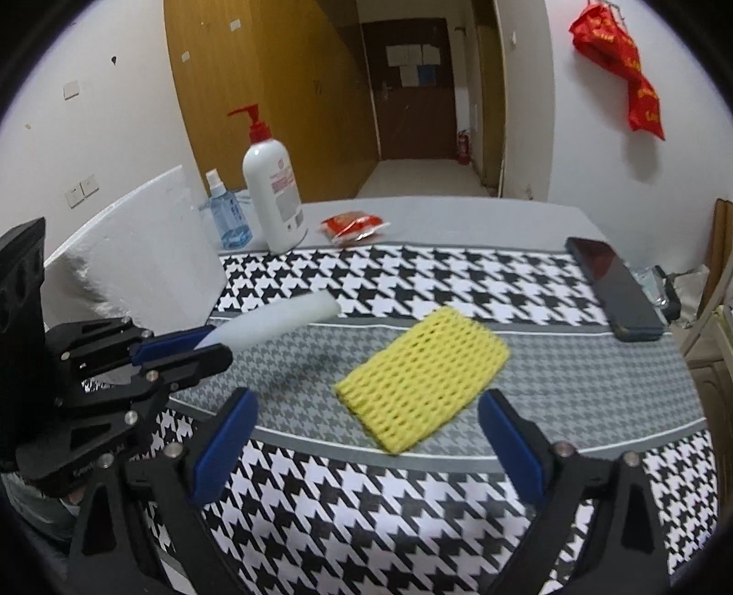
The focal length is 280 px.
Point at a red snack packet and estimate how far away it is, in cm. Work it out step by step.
Location: (352, 226)
Endpoints: (326, 235), (379, 217)
Apparent size = √((379 − 326)² + (235 − 217)²) = 56 px
Physical size ≈ 7.1 cm
Distance from the camera = focal length × physical size / apparent size = 280 × 7.1 / 56 = 35.5 cm
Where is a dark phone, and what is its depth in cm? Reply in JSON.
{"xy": [604, 263], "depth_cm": 23.6}
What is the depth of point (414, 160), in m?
3.274
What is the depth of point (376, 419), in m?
0.158
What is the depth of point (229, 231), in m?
0.379
